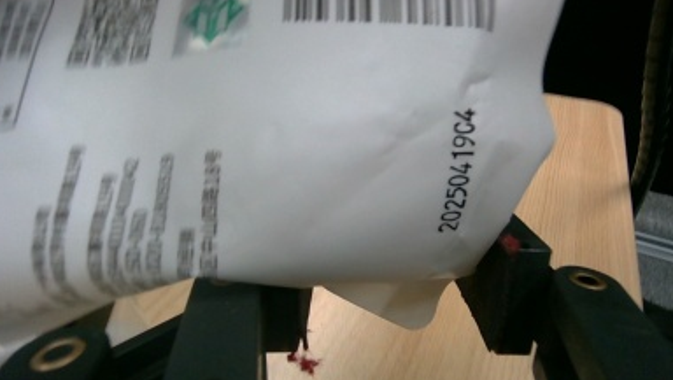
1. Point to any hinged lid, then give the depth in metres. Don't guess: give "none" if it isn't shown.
none
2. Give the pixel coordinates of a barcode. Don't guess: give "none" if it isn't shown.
391,2
